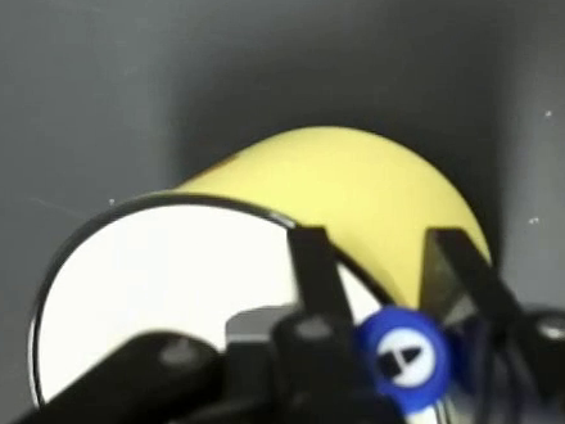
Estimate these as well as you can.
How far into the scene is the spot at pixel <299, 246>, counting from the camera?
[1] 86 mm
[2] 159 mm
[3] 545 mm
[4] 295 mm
[2] 159 mm
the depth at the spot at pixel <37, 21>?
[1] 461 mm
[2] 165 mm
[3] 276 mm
[3] 276 mm
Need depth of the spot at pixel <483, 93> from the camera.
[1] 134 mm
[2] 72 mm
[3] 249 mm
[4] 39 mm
[3] 249 mm
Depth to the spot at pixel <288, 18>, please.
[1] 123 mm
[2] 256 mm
[2] 256 mm
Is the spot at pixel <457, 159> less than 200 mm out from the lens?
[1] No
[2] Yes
[1] No
